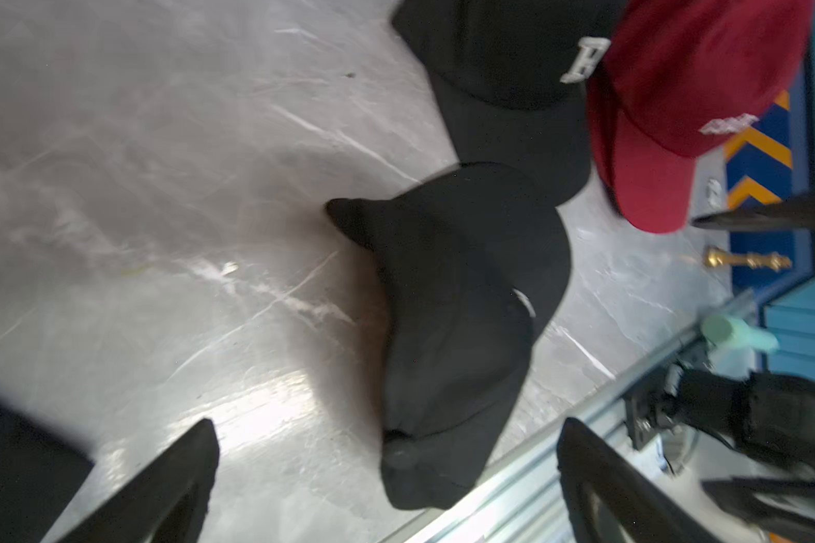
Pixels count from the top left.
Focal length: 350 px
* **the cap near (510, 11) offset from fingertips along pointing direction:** 20cm
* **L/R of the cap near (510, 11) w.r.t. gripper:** right
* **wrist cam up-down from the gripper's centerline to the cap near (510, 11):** 11cm up
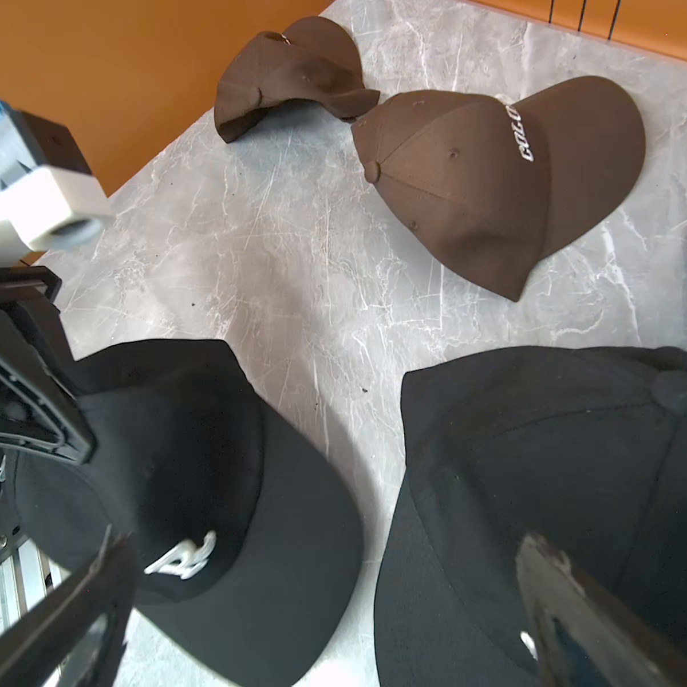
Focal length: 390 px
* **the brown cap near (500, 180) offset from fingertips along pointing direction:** 24cm
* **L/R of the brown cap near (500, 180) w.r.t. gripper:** right
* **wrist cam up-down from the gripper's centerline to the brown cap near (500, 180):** 6cm up
